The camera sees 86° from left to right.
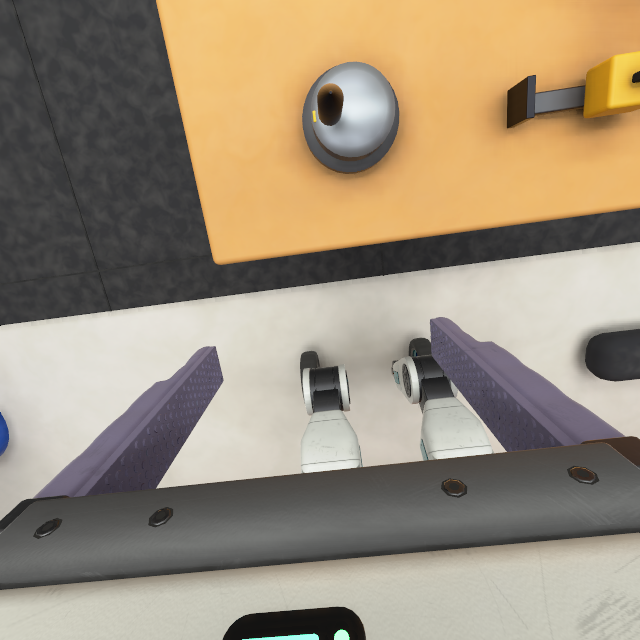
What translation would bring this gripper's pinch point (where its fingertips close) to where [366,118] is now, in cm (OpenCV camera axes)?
(4.1, -20.7, 11.1)

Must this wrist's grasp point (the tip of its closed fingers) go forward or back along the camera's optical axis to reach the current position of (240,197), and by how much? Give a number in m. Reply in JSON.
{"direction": "forward", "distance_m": 0.180}

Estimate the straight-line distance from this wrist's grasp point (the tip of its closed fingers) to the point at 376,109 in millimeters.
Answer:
245

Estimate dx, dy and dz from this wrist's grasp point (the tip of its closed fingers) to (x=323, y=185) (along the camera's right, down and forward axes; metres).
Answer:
(0.002, -0.170, 0.175)

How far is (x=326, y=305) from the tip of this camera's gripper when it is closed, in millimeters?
1041

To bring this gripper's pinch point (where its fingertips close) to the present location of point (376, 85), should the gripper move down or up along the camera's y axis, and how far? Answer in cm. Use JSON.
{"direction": "up", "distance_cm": 23.3}

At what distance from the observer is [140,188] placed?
1.13 m

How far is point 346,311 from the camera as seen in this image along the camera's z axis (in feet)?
4.10

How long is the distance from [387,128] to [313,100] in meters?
0.07

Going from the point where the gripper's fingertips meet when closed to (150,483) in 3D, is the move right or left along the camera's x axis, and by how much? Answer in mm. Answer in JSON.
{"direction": "left", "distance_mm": 64}

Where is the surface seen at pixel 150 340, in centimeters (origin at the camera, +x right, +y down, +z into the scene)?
(-64.5, 7.8, 129.5)

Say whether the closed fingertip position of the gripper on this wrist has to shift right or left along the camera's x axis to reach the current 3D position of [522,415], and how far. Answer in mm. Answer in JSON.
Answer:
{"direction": "right", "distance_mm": 61}

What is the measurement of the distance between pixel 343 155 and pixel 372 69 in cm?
7.6

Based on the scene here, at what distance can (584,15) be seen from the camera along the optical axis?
1.097 ft

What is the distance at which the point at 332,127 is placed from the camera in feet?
1.05

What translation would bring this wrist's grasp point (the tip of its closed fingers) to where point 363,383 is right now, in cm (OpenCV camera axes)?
(16.8, 23.0, 112.5)

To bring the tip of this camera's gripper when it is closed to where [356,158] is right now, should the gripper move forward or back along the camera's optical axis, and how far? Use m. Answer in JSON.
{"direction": "forward", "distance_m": 0.135}

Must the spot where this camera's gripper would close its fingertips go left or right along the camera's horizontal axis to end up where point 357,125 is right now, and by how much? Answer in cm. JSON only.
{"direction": "right", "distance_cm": 3.3}

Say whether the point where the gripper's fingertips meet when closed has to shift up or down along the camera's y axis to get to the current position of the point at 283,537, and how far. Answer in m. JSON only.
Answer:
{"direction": "down", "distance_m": 0.020}

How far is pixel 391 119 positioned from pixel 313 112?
7.4cm
